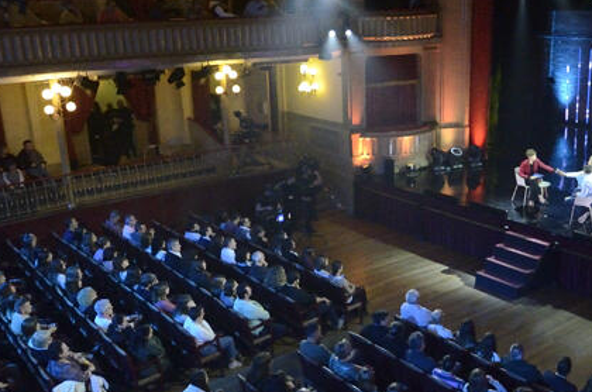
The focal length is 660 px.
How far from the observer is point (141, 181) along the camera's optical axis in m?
14.8

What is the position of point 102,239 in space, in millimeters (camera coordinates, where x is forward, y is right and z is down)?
(11960, -3363, 733)

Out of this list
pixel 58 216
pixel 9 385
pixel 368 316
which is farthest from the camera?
pixel 58 216

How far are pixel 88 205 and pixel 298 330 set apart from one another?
21.1 ft

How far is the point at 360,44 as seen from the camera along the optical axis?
15.2 meters

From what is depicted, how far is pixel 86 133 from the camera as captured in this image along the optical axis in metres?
17.5

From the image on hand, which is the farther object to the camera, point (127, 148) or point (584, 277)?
point (127, 148)

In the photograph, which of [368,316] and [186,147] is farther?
[186,147]

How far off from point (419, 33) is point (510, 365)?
10.4 m

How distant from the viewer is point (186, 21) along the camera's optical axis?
14.0m

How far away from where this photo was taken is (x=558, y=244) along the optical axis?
36.5 ft

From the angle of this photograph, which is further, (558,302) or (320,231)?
(320,231)

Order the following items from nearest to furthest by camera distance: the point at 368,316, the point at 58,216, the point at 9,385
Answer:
the point at 9,385
the point at 368,316
the point at 58,216

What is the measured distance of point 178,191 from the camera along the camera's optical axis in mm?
14865

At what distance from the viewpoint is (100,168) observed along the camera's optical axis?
15030 mm

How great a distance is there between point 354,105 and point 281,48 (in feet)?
7.64

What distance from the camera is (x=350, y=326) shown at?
10.3 metres

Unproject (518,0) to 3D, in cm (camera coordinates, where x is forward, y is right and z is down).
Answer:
(1570, 556, -487)

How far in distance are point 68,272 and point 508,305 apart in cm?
706

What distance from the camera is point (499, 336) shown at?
9897mm

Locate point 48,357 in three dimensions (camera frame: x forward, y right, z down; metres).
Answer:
(8.28, -2.93, 1.92)

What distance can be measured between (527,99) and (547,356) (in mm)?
8846

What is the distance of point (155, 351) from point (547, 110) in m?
12.3
